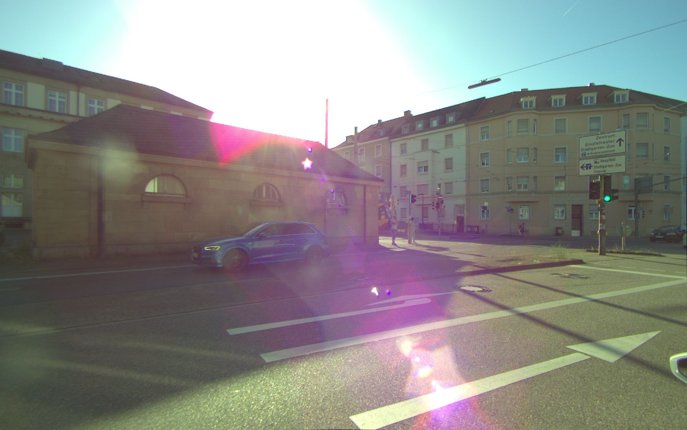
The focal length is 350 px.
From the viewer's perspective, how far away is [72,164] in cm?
1132

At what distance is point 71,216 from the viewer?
37.1 feet

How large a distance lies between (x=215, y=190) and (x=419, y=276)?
972 centimetres

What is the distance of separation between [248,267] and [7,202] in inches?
1260

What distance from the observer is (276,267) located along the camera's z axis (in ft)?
33.9

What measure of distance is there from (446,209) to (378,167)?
50.3 feet

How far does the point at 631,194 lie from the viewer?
3923 centimetres

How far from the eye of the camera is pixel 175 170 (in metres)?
13.5

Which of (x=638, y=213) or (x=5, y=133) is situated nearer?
(x=5, y=133)

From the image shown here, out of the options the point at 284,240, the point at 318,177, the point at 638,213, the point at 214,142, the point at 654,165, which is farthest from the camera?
the point at 654,165

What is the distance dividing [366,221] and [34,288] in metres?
15.6

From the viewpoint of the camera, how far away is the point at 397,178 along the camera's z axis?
57.4 meters

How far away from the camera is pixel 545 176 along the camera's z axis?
4352 cm

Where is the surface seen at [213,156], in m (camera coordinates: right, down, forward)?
(-5.40, -2.39, 14.34)

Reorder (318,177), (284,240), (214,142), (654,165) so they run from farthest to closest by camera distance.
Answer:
(654,165), (318,177), (214,142), (284,240)

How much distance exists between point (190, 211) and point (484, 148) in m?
41.7

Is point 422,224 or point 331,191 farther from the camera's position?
point 422,224

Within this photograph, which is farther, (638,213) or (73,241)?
(638,213)

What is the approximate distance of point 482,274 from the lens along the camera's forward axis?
353 inches

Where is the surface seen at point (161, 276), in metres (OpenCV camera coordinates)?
(-4.52, 1.38, 8.64)

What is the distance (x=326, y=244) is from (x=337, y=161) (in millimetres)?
9448

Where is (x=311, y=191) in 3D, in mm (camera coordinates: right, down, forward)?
(-1782, -1277, 17946)

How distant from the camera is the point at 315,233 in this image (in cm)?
1157
